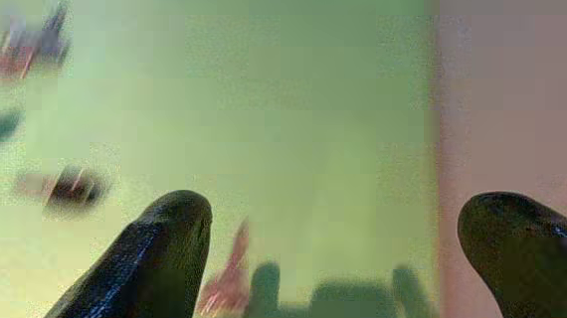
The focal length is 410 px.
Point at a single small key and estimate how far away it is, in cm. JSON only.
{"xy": [228, 284], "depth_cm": 22.0}
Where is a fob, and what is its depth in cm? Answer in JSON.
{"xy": [69, 187], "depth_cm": 22.3}
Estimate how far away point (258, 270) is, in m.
0.228
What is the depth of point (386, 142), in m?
0.302
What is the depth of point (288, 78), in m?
0.310
